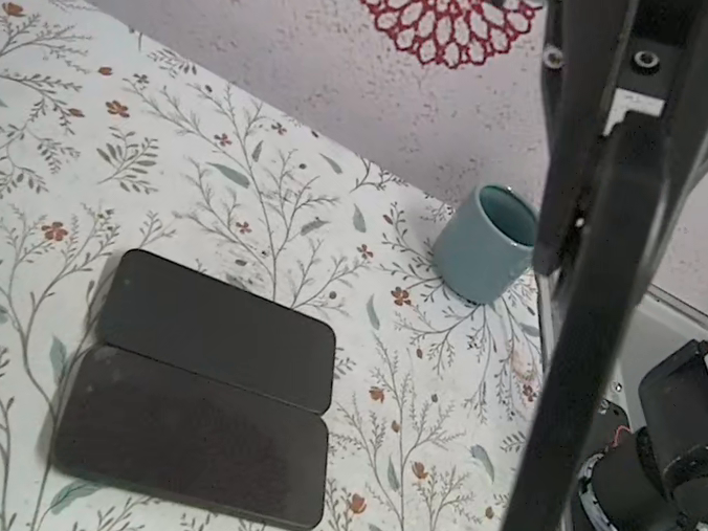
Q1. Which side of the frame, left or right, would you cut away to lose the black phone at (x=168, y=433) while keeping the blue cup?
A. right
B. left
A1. B

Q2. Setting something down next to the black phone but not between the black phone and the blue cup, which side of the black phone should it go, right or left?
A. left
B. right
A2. A

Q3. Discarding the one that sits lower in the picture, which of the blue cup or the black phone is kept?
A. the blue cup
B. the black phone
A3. A

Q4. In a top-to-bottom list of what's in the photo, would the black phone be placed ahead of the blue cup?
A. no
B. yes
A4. A

